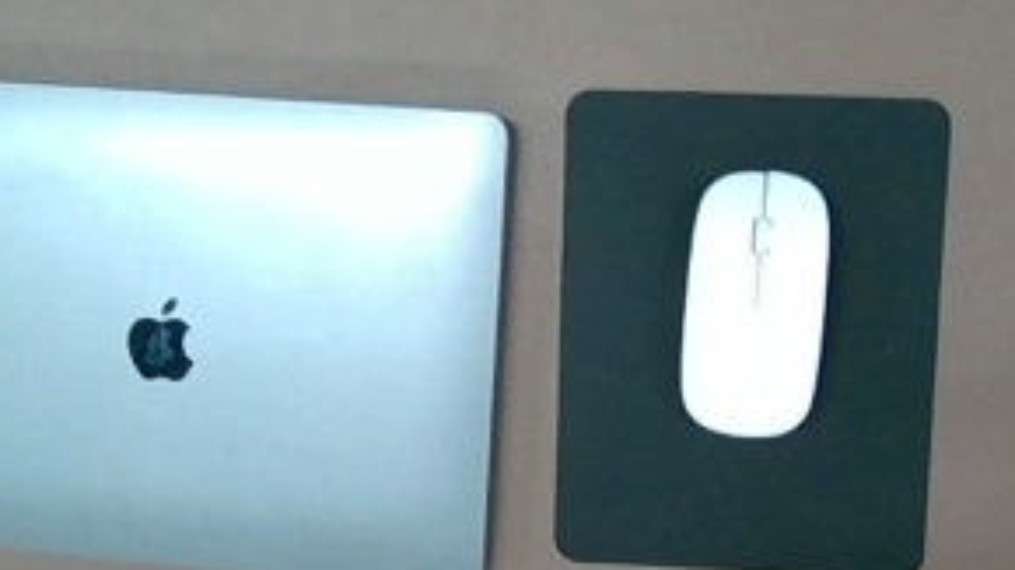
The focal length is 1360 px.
Prompt: Out of the laptop at (152,326) and the mouse at (757,274), which is larger in reality?
Response: The laptop.

Prompt: The laptop at (152,326) is the destination. Which way should the mouse at (757,274) be pushed: left or right?
Response: Left.

